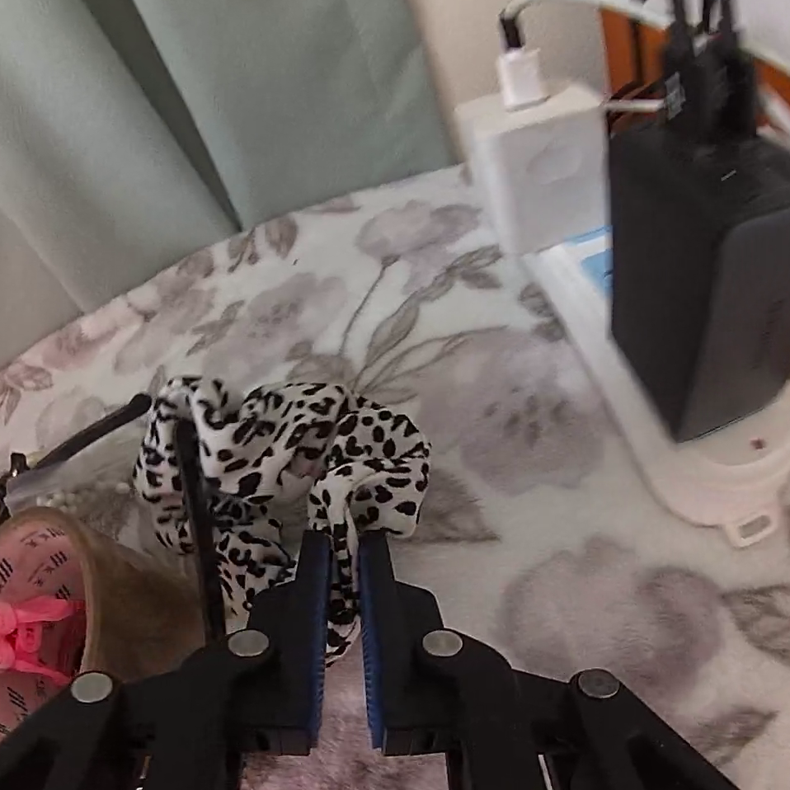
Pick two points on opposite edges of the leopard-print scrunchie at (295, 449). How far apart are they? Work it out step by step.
Physical size ≈ 7.1 cm
Opposite edges: (225, 612), (318, 382)
Apparent size = sqrt((318 - 225)^2 + (612 - 382)^2) = 248 px
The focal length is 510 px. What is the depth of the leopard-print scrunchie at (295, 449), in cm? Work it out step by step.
Distance = focal length * physical size / apparent size = 510 * 7.1 / 248 = 14.6 cm
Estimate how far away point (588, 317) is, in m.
0.141
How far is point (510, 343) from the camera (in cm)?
17.4
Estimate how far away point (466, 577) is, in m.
0.134
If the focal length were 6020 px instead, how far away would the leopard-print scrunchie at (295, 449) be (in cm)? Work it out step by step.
Distance = focal length * physical size / apparent size = 6020 * 7.1 / 248 = 172.3 cm
